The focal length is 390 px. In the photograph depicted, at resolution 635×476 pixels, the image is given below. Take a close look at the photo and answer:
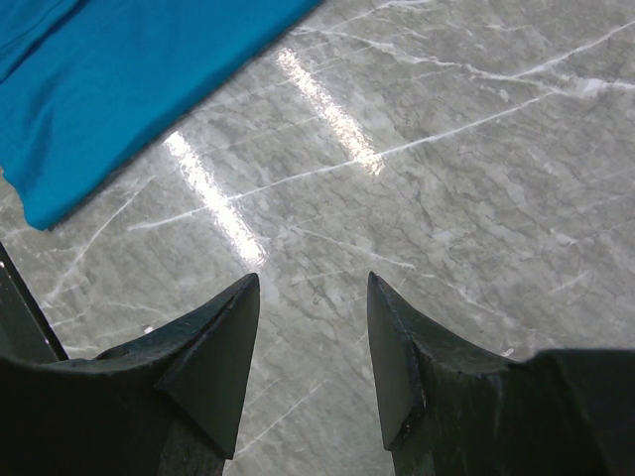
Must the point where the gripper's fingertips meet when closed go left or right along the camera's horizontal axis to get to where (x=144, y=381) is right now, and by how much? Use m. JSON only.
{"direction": "left", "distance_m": 0.022}

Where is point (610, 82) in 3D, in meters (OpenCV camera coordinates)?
(0.190, -0.102, 0.257)

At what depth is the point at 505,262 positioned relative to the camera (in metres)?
0.262

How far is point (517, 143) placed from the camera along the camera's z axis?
265 mm

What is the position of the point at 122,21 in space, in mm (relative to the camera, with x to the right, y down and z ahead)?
(-168, -178, 319)

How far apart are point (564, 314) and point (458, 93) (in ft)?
0.543

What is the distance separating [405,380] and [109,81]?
346mm

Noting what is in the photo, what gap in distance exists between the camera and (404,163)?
0.908ft

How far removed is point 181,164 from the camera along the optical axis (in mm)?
306

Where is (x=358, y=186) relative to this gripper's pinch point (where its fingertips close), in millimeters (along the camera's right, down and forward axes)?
(29, -54, 132)

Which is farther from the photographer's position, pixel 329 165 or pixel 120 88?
pixel 120 88

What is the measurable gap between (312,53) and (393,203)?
0.130 meters

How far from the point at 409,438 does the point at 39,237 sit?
14.30 inches

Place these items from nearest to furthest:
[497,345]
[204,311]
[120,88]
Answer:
1. [204,311]
2. [497,345]
3. [120,88]

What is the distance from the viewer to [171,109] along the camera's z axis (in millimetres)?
303

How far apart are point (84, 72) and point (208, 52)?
0.112m

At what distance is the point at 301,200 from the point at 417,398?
0.229 metres

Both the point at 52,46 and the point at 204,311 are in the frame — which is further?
the point at 52,46

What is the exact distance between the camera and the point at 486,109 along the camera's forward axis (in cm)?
26.9

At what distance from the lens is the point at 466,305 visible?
26.5 cm

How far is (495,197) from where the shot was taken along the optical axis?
26.5 centimetres

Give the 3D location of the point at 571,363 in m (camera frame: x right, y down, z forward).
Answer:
(0.021, 0.011, 0.033)

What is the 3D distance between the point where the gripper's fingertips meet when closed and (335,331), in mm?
139

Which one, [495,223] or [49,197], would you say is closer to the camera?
[495,223]

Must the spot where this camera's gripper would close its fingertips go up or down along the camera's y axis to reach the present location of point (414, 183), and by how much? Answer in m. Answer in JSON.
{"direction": "up", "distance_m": 0.055}

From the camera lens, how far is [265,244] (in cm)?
29.1

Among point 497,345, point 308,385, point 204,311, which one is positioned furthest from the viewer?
point 308,385
